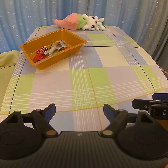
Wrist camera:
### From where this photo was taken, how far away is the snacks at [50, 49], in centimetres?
42.5 centimetres.

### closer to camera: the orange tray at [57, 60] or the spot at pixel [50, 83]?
The spot at pixel [50, 83].

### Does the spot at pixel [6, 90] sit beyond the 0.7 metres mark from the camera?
No.

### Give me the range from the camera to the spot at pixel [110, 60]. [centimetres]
45.2 centimetres.

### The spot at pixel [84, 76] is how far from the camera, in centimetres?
37.6 centimetres.

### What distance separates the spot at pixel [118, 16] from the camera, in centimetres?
75.2 centimetres.

